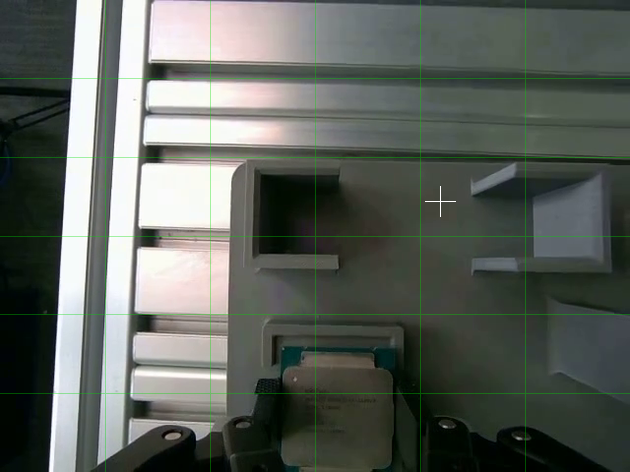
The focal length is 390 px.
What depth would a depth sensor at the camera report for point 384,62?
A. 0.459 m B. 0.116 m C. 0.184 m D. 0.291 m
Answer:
C. 0.184 m
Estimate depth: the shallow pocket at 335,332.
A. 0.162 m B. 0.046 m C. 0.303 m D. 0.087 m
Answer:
A. 0.162 m
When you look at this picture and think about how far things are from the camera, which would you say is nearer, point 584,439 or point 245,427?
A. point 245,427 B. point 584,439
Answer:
A. point 245,427
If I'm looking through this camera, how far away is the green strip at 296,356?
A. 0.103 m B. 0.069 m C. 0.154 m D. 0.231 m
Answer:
C. 0.154 m
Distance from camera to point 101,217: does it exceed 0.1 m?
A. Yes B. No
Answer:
A. Yes
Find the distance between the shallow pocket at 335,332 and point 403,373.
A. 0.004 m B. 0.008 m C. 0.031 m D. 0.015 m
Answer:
C. 0.031 m
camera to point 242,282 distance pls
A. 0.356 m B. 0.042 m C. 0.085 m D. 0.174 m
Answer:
D. 0.174 m
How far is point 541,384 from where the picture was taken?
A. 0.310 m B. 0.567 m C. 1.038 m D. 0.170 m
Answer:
D. 0.170 m
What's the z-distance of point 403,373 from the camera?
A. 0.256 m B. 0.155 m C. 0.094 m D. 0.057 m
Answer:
B. 0.155 m
